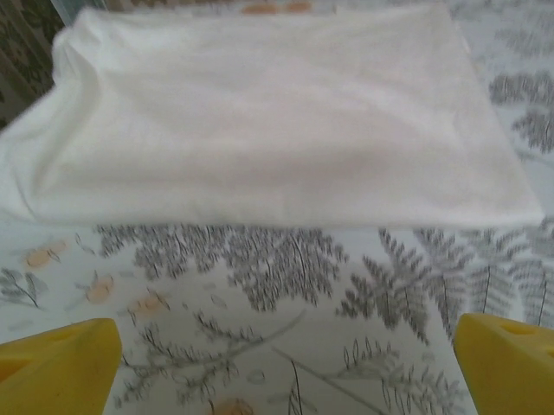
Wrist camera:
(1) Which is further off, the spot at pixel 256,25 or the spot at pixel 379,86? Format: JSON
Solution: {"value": "spot at pixel 256,25"}
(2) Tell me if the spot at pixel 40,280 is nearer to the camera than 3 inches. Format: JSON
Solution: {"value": false}
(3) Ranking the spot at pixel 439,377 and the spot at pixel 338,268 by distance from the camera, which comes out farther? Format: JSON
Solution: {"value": "spot at pixel 338,268"}
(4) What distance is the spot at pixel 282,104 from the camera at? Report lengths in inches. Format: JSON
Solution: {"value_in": 8.8}
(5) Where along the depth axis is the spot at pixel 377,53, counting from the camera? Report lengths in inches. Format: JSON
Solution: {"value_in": 9.7}
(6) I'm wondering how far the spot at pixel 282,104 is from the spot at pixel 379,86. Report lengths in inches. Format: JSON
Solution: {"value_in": 2.6}
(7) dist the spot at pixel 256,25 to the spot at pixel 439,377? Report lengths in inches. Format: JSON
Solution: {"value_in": 11.3}
